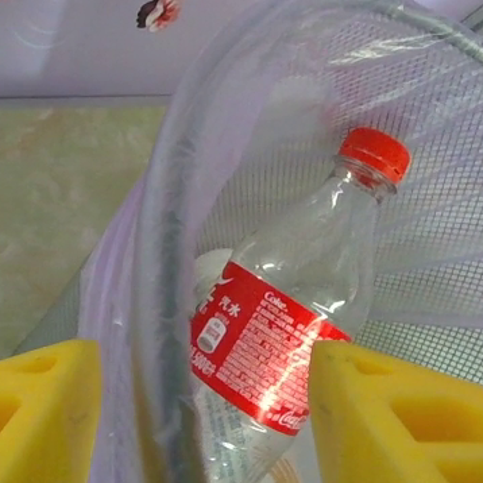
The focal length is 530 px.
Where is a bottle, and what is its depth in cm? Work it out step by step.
Location: (293, 288)
Endpoints: (224, 267), (346, 339)
Size in the image = √((346 - 224)² + (339 - 267)²) = 142 px
True size ≈ 5.8 cm
Depth = focal length × true size / size in the image = 530 × 5.8 / 142 = 21.6 cm
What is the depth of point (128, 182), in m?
0.439
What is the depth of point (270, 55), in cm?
16.1
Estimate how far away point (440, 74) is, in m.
0.221
